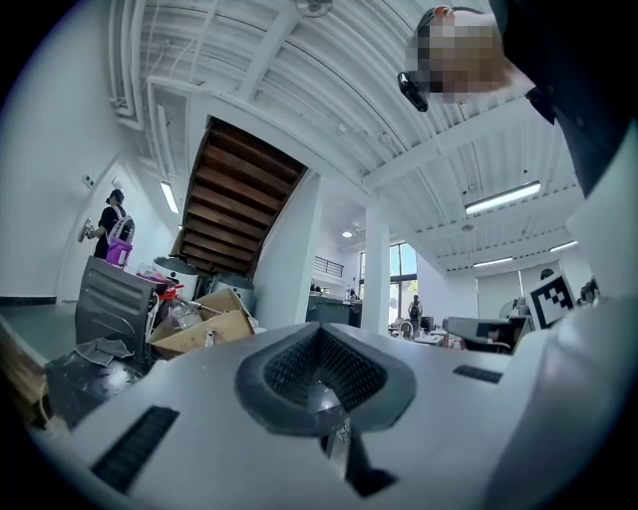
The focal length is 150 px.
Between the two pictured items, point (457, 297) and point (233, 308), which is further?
point (457, 297)

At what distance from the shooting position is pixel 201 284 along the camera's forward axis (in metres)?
2.056

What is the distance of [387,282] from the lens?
163.4cm

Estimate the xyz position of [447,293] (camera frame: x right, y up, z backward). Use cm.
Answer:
(506.7, -163.2, -479.1)

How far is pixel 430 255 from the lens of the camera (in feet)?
11.596

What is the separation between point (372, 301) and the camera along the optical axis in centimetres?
156.4

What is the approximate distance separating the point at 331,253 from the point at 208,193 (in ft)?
21.462

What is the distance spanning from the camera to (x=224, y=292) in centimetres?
108.3

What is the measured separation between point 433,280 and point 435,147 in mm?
6001

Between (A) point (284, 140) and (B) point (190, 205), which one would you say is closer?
(A) point (284, 140)

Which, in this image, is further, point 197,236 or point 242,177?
point 197,236

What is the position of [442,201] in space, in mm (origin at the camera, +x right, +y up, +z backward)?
(1993, 821, -1971)

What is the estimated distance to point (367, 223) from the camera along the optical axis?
2.016m

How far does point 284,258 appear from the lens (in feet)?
5.578

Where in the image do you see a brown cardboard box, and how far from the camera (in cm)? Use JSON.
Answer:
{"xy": [196, 333], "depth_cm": 57.2}

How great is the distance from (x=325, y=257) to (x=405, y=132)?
6.501 metres

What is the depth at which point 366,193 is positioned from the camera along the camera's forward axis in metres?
1.828

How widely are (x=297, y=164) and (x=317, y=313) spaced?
1.729 meters
